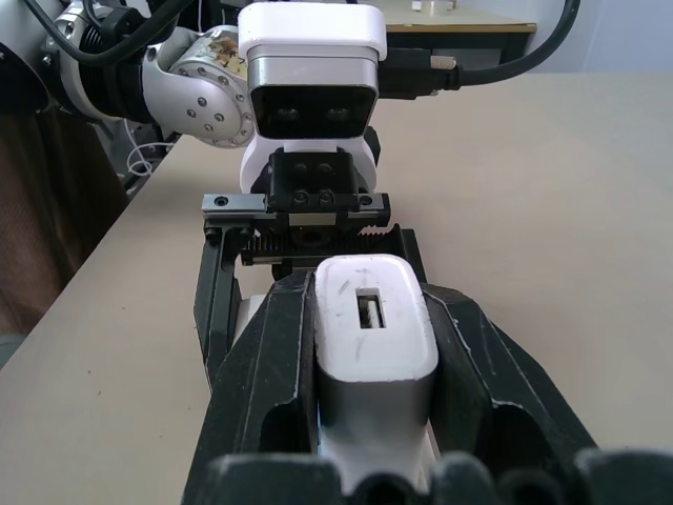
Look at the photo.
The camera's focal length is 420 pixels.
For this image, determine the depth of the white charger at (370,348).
74 millimeters.

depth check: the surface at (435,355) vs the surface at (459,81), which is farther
The surface at (459,81).

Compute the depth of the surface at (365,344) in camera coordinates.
75 millimeters.

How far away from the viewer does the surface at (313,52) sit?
125 millimeters.

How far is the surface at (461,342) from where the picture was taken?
67 millimeters.

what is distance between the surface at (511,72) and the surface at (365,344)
133 millimeters.

